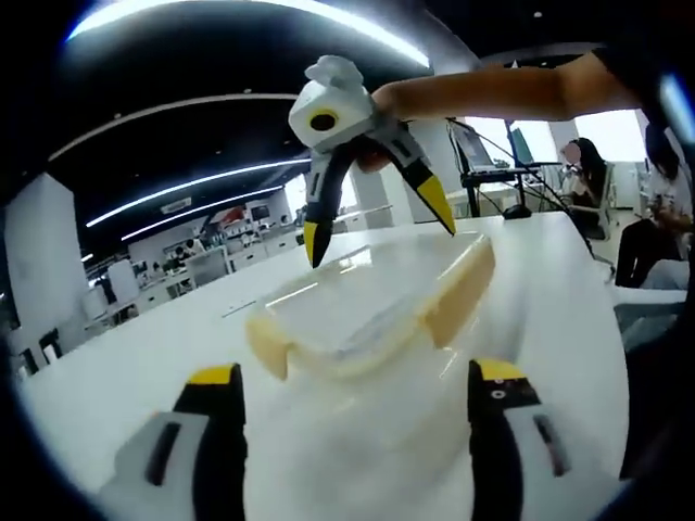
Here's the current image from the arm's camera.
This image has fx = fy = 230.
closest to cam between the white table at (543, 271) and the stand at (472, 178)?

The white table

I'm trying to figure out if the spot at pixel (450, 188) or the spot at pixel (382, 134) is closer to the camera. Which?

The spot at pixel (382, 134)

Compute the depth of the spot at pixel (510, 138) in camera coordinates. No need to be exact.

112 centimetres

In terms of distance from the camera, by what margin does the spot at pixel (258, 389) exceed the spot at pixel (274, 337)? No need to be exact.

7 centimetres

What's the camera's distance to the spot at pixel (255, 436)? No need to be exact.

12 centimetres

